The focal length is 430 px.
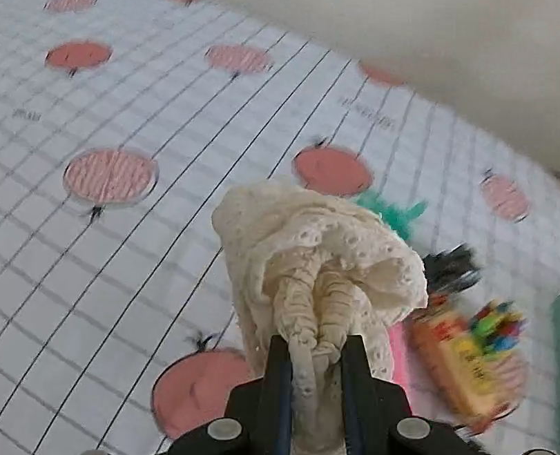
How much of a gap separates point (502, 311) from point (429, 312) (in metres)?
0.06

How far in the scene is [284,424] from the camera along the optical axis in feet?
0.26

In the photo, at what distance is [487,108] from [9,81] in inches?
23.29

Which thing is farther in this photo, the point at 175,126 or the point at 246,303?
the point at 175,126

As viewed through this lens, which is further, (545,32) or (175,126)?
(545,32)

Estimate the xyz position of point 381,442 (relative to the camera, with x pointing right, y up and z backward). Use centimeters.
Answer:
(1.8, -3.9, -6.9)

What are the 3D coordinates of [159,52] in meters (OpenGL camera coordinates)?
(-0.128, 0.182, -0.407)

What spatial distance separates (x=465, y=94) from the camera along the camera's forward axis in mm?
538

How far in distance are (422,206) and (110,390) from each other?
10.48 inches

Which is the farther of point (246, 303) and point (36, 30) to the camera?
point (36, 30)

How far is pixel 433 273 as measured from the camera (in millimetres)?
279

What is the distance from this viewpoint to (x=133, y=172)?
30.4cm

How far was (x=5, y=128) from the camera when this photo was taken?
0.982 ft

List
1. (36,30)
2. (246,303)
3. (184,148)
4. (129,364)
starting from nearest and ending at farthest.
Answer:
(246,303) < (129,364) < (184,148) < (36,30)

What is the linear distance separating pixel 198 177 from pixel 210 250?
65 millimetres

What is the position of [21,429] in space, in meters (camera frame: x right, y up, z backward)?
(-0.142, -0.106, -0.179)

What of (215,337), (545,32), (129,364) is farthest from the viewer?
(545,32)

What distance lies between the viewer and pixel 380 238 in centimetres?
10.9

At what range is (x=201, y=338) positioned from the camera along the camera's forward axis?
24.1 cm

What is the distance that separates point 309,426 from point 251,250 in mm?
49

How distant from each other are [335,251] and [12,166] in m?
0.28

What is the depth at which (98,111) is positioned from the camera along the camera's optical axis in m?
0.33

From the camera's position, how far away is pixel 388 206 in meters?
0.33
